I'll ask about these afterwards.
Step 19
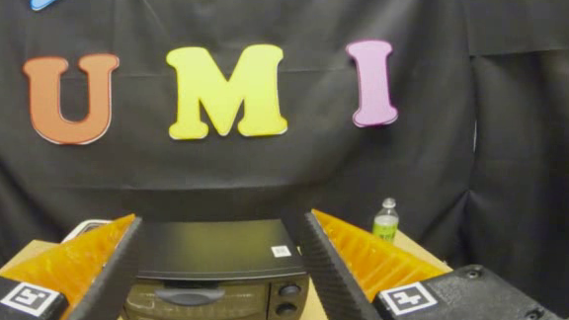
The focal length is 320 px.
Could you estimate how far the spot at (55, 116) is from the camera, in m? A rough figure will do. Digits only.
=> 0.75
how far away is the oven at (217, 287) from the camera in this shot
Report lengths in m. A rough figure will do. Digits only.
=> 0.48
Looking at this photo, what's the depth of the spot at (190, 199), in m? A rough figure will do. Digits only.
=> 0.91
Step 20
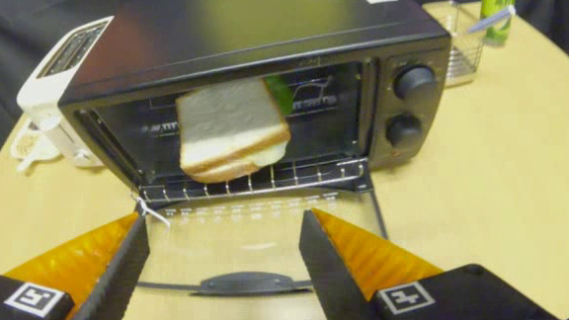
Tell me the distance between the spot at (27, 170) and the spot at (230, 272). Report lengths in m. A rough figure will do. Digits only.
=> 0.42
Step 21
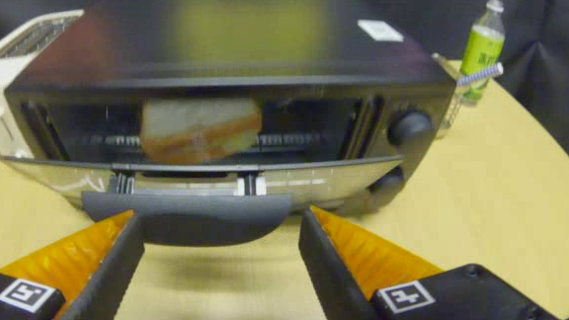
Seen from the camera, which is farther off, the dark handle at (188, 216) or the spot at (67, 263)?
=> dark handle at (188, 216)
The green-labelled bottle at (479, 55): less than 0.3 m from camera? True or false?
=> false
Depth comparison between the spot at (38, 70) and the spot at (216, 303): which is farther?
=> spot at (216, 303)
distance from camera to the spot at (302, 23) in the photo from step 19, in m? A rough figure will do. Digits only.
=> 0.88
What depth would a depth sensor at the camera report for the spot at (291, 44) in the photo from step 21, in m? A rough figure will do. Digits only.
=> 0.23
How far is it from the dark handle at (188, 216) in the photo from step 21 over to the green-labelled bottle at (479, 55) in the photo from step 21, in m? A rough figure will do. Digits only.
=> 0.52
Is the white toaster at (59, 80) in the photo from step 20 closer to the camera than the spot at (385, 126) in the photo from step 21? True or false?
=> false
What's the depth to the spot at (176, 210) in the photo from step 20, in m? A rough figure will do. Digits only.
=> 0.37
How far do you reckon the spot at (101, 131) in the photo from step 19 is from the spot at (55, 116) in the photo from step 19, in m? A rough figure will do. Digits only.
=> 0.16
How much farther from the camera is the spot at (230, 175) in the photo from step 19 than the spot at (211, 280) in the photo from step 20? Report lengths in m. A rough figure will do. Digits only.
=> 0.65
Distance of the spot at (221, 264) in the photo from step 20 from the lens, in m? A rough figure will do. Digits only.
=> 0.32
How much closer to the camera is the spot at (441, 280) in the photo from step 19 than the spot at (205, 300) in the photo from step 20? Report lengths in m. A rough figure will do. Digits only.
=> 0.21
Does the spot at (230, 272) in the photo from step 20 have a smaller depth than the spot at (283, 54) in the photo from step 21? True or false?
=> false
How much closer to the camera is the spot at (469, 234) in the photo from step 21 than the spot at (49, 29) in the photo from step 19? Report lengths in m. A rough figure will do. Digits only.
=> 0.36
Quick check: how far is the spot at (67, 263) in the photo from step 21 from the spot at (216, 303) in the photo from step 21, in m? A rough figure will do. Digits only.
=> 0.18
